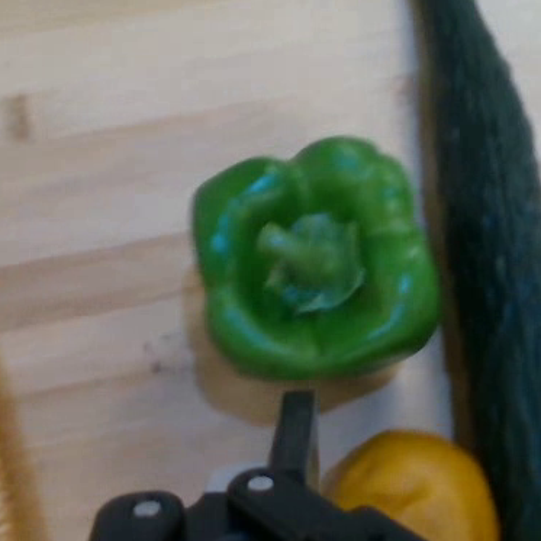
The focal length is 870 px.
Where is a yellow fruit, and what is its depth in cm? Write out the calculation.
Location: (415, 492)
Opposite edges: (350, 454), (496, 519)
Apparent size = √((496 - 350)² + (519 - 454)²) = 160 px
Real size ≈ 4.8 cm
Distance from the camera = focal length · real size / apparent size = 870 · 4.8 / 160 = 26.1 cm
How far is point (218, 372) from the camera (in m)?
0.32
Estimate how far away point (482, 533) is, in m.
0.26
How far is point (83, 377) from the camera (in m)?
0.32
